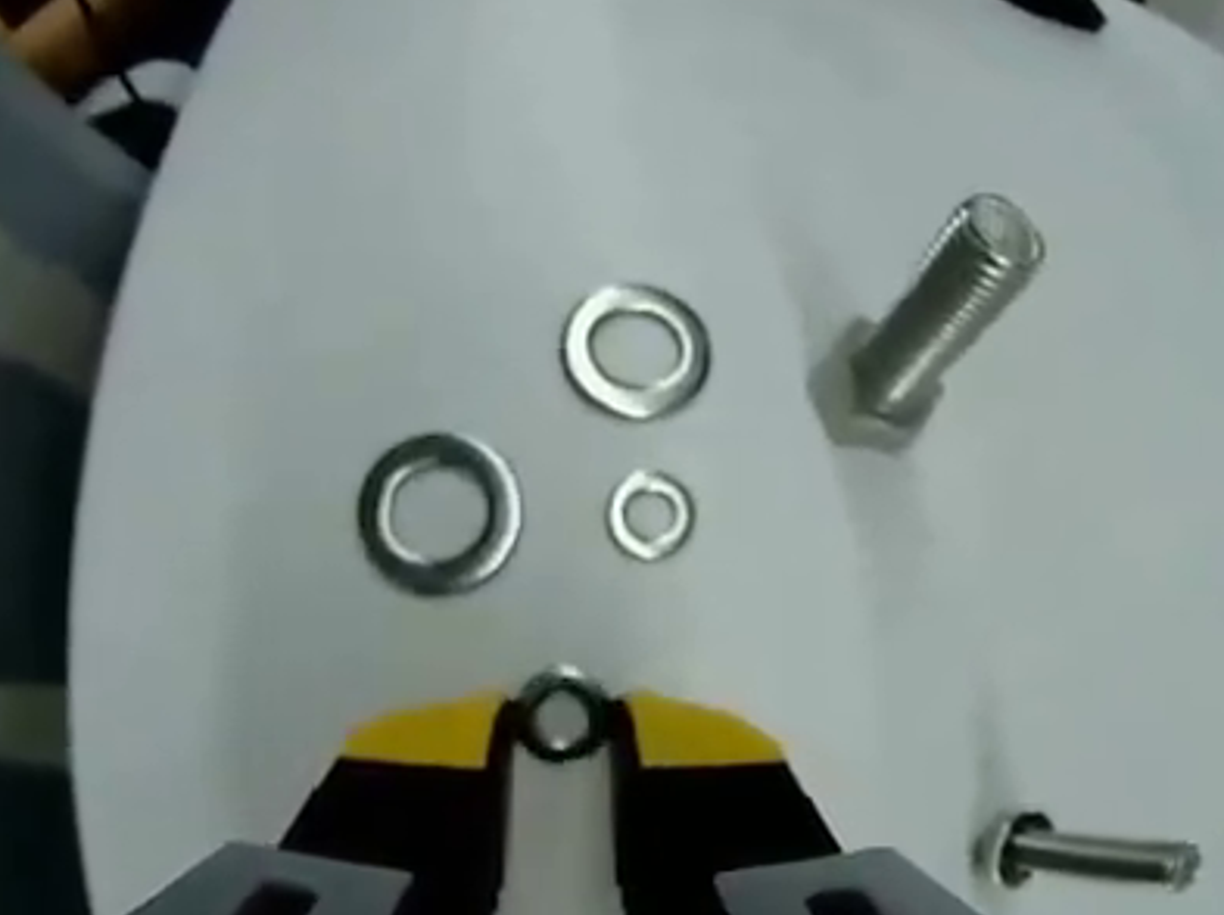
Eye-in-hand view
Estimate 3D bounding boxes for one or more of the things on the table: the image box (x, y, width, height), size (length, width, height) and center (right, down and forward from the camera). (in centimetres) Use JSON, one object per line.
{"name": "silver metal bolt", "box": [813, 193, 233, 255], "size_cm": [2.6, 2.1, 6.7], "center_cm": [6.3, -2.2, 12.6]}

